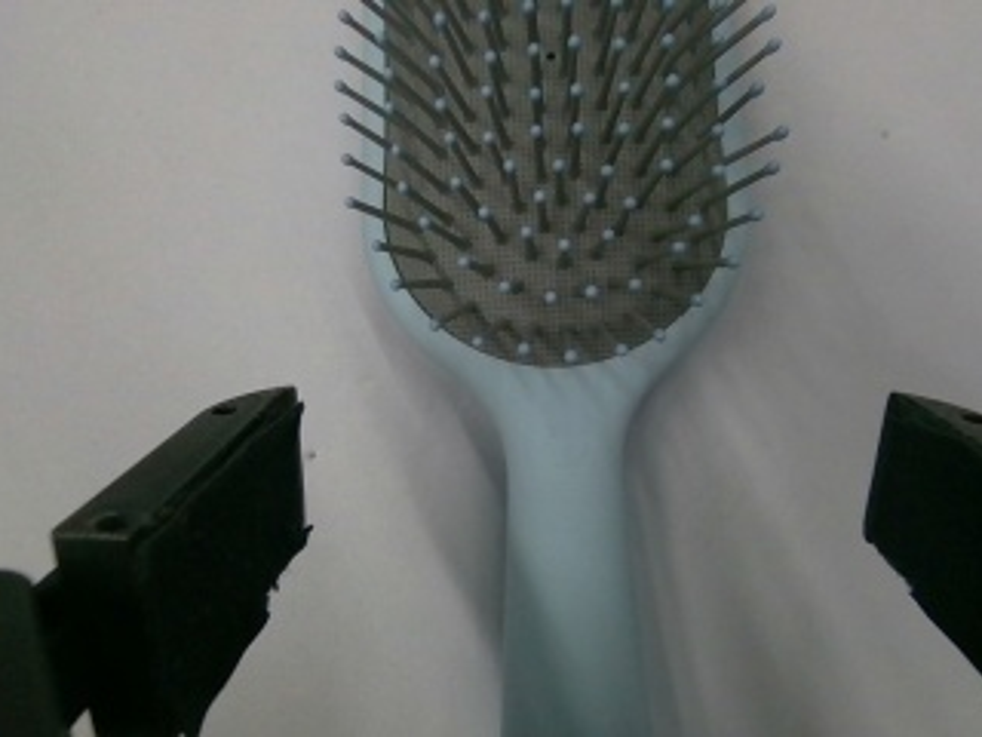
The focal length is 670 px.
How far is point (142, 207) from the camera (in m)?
0.144
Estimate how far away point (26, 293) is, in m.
0.143
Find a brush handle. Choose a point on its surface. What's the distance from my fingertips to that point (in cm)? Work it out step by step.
Where the fingertips would meet: pixel (571, 407), depth ≈ 11.2 cm
Brush handle: pixel (575, 680), depth ≈ 9.0 cm
Ahead = object depth − fingertip depth = 9.0 − 11.2 = -2.2 cm
Right of the fingertips ≈ -0.1 cm
Down from the fingertips ≈ 3.6 cm
Total distance = √(ahead² + right² + down²) = √((-2.2)² + (-0.1)² + 3.6²) = 4.2 cm
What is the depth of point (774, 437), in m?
0.133
